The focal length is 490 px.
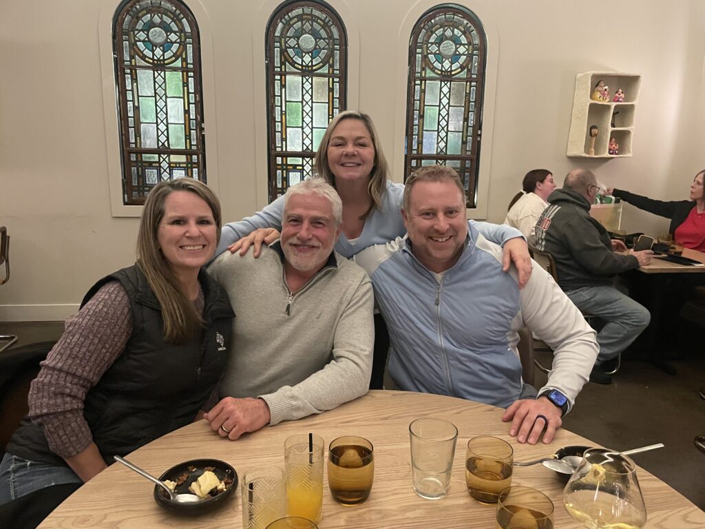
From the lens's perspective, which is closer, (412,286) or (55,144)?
(412,286)

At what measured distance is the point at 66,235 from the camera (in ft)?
14.8

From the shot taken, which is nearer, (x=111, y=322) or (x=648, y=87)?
(x=111, y=322)

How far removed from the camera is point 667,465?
2.54 metres

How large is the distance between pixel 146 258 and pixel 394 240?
102 centimetres

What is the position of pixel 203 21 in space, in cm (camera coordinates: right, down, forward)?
(-131, -213, 429)

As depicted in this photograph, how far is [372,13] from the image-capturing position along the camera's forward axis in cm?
442

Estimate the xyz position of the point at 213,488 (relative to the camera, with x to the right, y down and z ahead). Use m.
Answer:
(-0.27, 0.43, 0.95)

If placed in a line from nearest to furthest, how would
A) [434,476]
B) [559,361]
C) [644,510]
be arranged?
[644,510]
[434,476]
[559,361]

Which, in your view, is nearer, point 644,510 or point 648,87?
point 644,510

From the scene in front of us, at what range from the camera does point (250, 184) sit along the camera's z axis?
15.1ft

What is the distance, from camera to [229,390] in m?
1.59

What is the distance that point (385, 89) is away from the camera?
14.9ft

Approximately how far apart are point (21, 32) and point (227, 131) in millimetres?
1853

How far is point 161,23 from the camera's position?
436 cm

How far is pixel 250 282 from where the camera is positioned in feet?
5.37

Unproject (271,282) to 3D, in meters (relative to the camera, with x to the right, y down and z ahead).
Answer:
(-0.27, 0.06, 1.62)

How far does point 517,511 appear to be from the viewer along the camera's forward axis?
81cm

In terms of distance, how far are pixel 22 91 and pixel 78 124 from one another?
0.51 metres

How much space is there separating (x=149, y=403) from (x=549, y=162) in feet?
14.7

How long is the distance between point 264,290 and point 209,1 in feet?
12.1

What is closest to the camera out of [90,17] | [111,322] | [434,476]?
[434,476]

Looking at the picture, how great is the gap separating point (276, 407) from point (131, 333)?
468 millimetres
